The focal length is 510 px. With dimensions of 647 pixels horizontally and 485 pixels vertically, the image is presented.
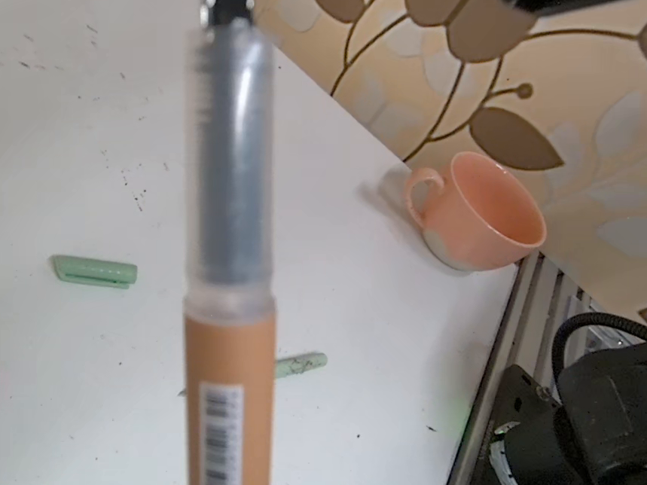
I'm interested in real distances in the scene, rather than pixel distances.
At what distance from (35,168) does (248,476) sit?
1.239 feet

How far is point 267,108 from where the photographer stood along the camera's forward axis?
5.8 centimetres

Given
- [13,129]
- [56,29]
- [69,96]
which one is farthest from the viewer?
[56,29]

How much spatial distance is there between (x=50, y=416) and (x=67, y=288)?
0.084m

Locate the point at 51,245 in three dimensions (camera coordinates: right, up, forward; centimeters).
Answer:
(-19.8, -0.2, 33.7)

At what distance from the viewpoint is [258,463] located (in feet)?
0.217

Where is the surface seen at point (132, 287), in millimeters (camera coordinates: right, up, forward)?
(-143, -31, 356)

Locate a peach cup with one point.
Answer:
(477, 212)

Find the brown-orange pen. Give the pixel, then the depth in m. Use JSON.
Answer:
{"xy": [227, 393], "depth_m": 0.062}

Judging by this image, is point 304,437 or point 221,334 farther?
point 304,437

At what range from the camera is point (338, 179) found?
56.7cm

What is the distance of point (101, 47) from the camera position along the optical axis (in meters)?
0.480

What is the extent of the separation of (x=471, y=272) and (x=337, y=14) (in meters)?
0.355

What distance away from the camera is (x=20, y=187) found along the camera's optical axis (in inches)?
13.63

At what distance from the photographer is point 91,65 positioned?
18.01 inches

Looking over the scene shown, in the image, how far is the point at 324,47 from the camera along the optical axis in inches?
27.88

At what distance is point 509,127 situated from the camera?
0.662m

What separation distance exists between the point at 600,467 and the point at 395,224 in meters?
0.279

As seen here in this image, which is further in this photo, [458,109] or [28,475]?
[458,109]

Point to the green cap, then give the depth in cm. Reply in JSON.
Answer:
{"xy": [95, 270], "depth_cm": 33.6}
